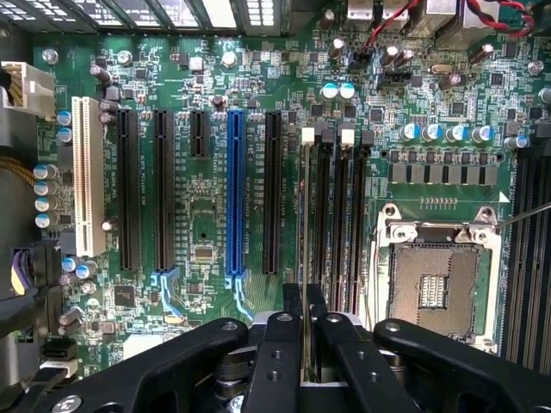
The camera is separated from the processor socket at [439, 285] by 19.7 cm.
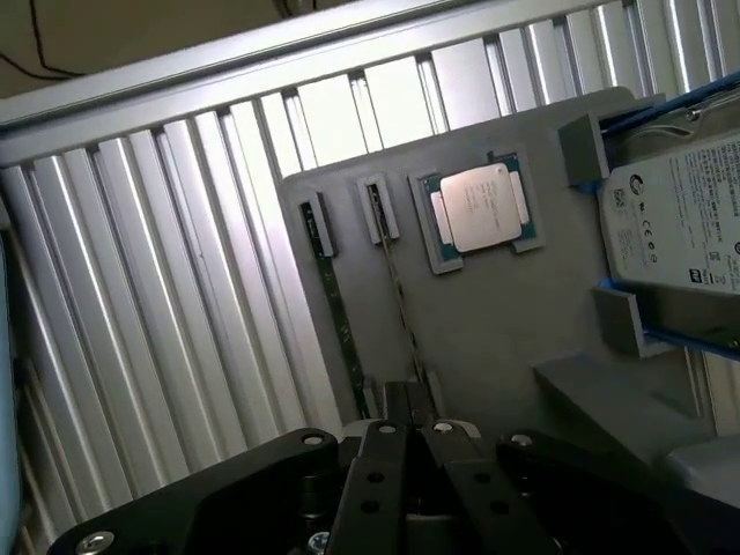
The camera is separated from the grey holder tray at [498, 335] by 26.7 cm.
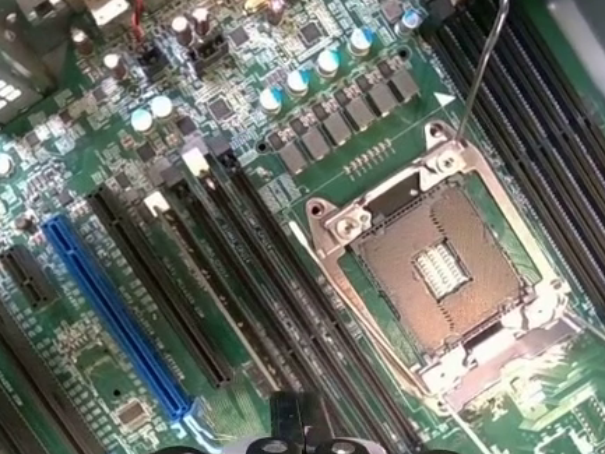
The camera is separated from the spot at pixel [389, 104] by 21.6 cm.
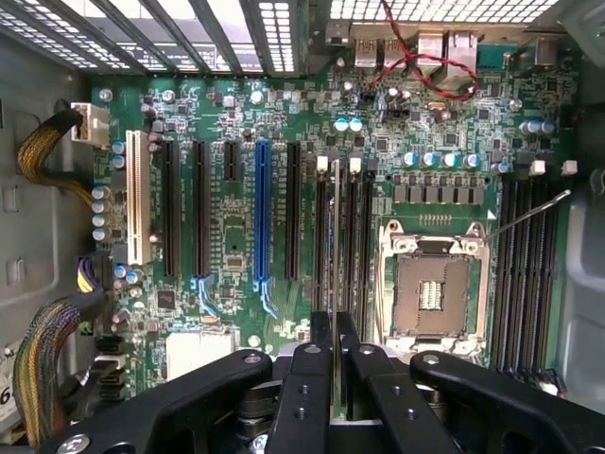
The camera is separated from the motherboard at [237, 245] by 25.3 cm.
